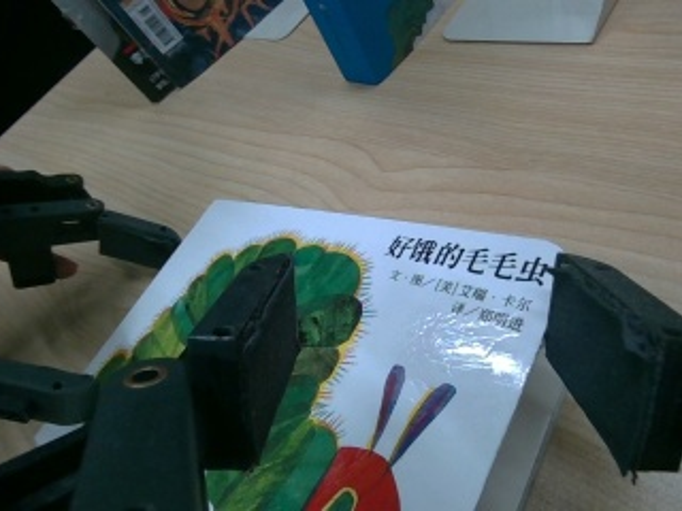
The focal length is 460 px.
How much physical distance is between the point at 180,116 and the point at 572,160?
0.275 metres

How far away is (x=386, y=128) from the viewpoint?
23.3cm

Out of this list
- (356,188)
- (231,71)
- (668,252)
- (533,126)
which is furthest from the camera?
(231,71)

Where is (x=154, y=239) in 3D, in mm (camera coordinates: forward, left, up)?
(231, 89, 8)

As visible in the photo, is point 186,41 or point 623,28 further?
point 186,41

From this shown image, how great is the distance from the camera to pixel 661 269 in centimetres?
13.7

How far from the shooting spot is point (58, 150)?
0.409 m

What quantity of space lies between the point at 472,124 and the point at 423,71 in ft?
0.187

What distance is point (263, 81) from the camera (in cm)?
31.8

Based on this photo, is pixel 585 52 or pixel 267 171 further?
pixel 267 171

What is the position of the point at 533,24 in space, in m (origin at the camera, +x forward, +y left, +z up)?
(0.224, -0.097, 0.116)

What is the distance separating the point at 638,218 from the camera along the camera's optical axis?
149 millimetres

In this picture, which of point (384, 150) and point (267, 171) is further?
point (267, 171)

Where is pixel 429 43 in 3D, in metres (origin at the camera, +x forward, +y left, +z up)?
(0.257, -0.050, 0.120)

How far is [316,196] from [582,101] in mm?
127

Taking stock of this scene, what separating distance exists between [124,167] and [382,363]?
11.61 inches

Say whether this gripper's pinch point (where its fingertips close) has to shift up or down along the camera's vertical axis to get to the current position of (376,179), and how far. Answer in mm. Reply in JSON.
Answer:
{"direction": "up", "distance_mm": 42}

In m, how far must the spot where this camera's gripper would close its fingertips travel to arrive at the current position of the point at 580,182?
0.097

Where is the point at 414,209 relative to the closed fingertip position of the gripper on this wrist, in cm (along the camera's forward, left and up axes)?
(8.5, -1.3, 2.6)

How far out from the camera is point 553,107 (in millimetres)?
192

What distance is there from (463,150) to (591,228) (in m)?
0.069

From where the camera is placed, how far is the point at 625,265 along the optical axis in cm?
14.3

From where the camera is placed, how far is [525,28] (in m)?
0.225

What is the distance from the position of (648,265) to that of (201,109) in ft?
0.976

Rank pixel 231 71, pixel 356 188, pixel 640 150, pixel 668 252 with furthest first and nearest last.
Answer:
1. pixel 231 71
2. pixel 356 188
3. pixel 640 150
4. pixel 668 252

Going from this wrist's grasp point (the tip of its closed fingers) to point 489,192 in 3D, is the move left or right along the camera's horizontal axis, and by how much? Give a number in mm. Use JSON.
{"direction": "right", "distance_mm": 41}

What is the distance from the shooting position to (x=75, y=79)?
494 mm
